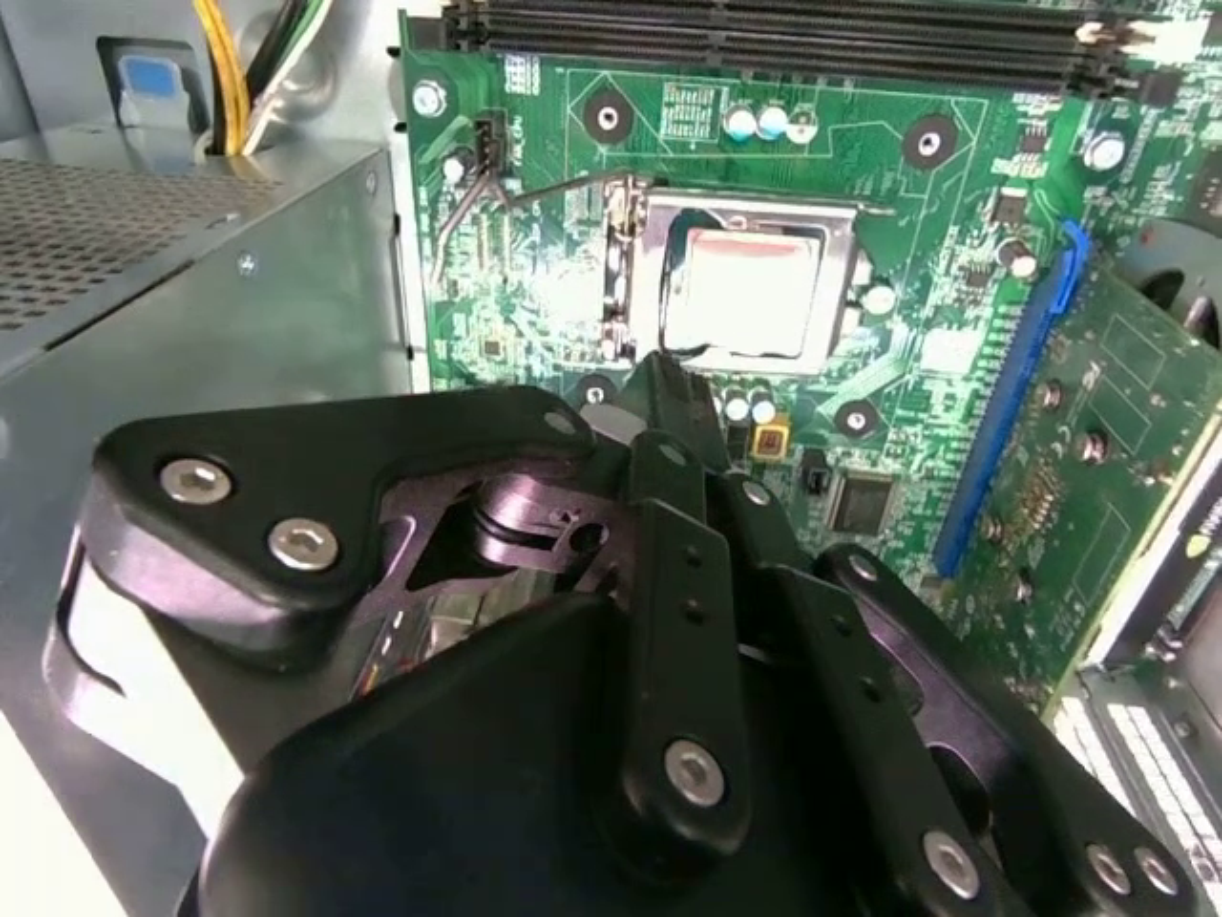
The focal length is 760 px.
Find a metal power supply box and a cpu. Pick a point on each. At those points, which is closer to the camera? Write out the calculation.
Metal power supply box: at (193, 287), depth ≈ 12.3 cm
Cpu: at (747, 291), depth ≈ 19.2 cm
Depths: 12.3 < 19.2
Answer: metal power supply box
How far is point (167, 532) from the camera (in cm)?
6.5
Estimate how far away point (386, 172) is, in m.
0.197
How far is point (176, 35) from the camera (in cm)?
18.8
